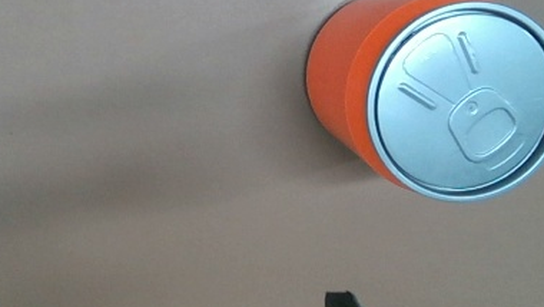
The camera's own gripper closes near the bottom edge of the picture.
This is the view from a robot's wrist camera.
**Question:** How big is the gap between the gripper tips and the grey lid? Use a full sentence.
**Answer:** Measured from the fingertips, the grey lid is 370 mm away.

